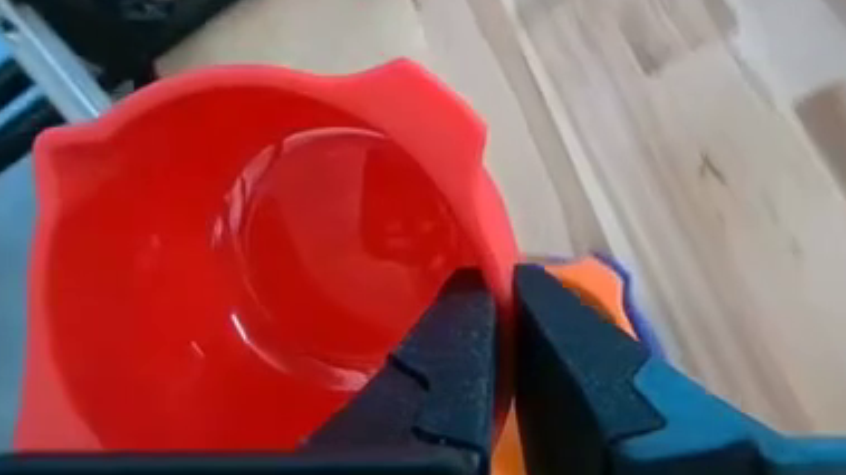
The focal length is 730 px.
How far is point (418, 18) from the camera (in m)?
0.386
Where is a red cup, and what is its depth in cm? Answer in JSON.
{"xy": [273, 204], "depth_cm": 13.5}
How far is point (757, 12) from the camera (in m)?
0.301
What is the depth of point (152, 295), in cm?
12.7
